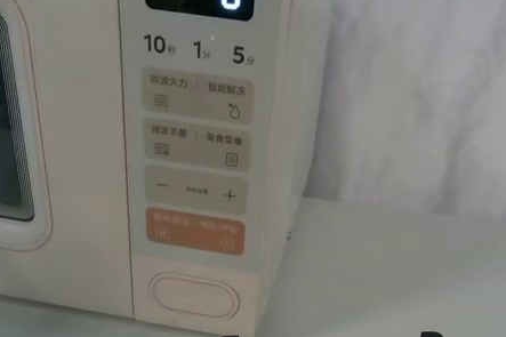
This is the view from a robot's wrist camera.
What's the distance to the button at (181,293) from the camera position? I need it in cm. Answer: ~27.9 cm.
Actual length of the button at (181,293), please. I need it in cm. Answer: ~5.5 cm.
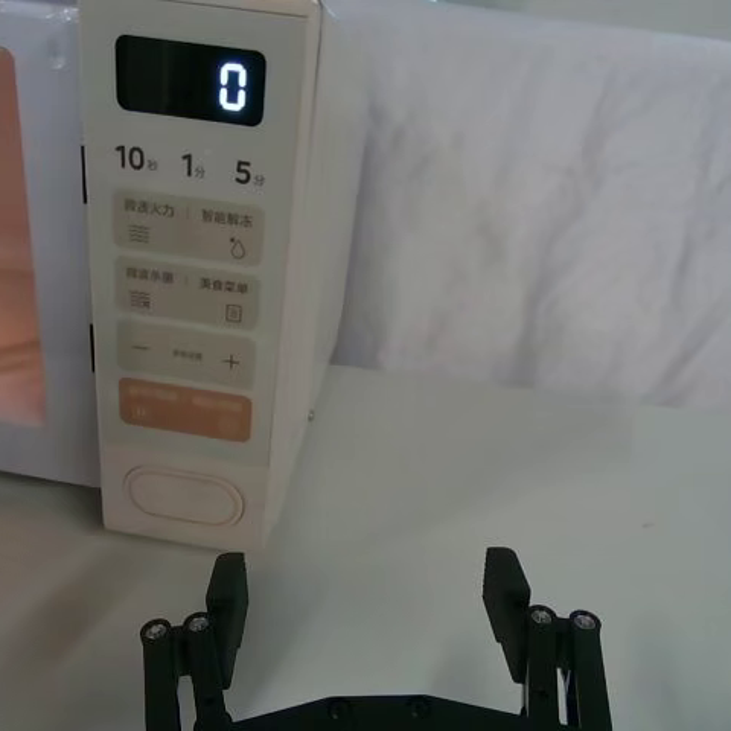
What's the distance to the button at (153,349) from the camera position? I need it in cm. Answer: ~24.7 cm.
